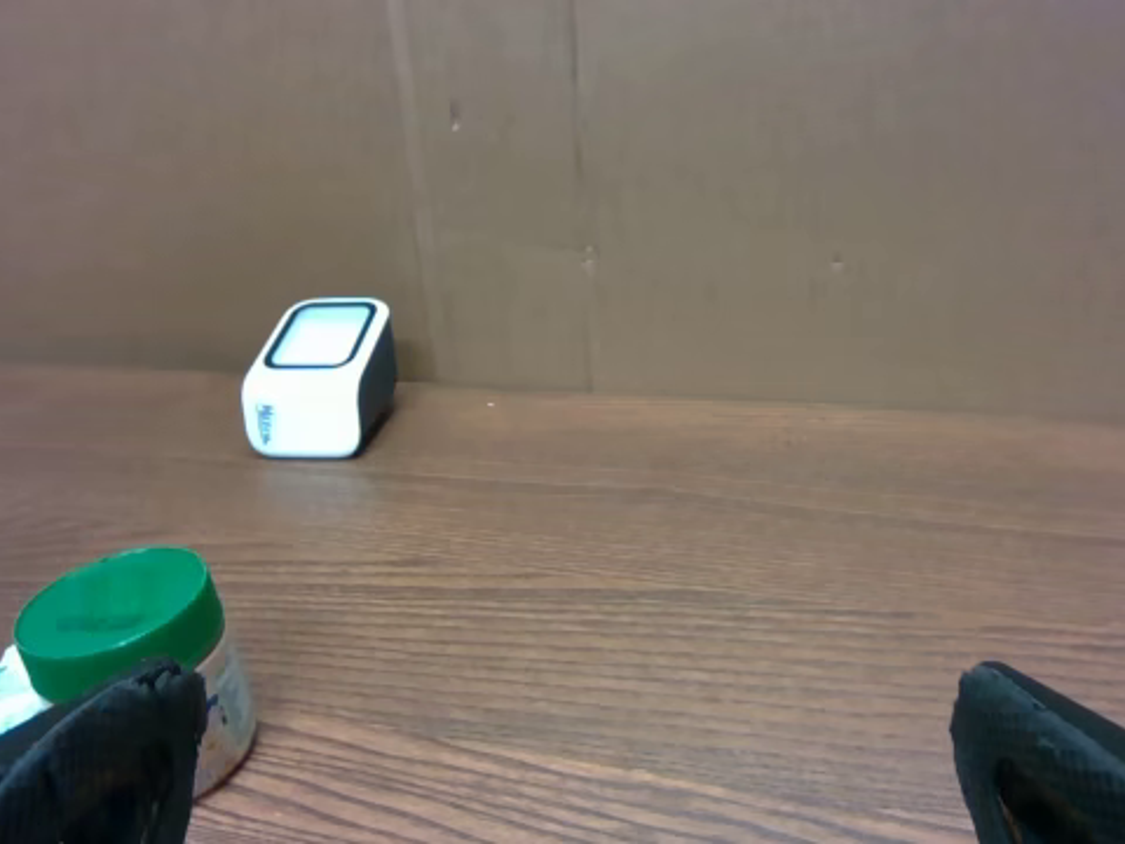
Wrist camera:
Is the white barcode scanner farther from the right or left edge of the photo?
right

Measuring sideways from the white barcode scanner, which edge of the frame, right or left, could a ruler reach only in the longest distance?
right

If this scene were split into depth-ordered layers for compositing, would the layer for the white barcode scanner sit below the layer for the jar?
yes

